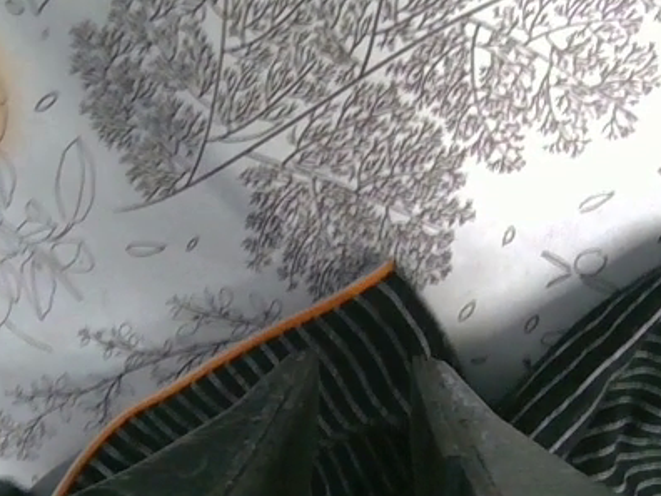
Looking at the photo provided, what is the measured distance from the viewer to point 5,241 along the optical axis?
0.171 m

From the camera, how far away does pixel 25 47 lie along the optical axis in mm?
147

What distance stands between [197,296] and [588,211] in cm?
9.1

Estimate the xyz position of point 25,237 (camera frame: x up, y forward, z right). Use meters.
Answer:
(0.002, 0.169, -0.070)

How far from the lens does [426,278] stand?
0.534ft

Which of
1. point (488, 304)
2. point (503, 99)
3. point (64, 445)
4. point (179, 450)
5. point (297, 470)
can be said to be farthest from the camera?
point (64, 445)

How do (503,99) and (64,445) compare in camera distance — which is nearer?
(503,99)

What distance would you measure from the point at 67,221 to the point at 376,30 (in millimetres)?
82

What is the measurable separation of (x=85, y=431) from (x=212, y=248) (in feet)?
0.239

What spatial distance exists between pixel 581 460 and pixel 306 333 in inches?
2.70

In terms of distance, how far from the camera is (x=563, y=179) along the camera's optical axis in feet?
0.485

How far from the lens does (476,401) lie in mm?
109

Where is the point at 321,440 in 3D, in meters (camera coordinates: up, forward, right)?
(-0.046, 0.171, -0.002)

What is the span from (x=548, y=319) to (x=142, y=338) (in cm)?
9.9

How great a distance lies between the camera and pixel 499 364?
17.2 cm

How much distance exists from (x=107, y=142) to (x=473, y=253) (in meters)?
0.082

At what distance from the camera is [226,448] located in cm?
9.0

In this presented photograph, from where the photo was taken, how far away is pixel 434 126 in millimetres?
145

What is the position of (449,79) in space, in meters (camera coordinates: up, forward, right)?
(0.033, 0.141, 0.023)

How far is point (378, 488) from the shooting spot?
6.98 inches

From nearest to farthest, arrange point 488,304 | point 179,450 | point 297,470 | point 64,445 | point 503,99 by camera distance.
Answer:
point 179,450 < point 297,470 < point 503,99 < point 488,304 < point 64,445
